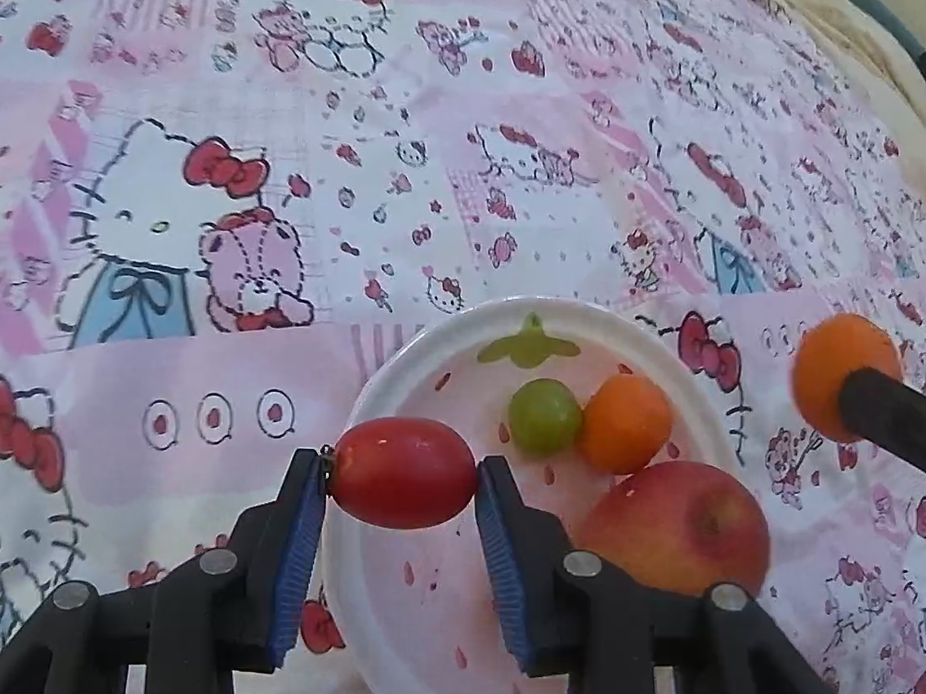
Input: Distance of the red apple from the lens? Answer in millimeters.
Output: 143 mm
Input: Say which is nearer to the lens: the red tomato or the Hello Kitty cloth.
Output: the red tomato
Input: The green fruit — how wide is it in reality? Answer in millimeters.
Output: 32 mm
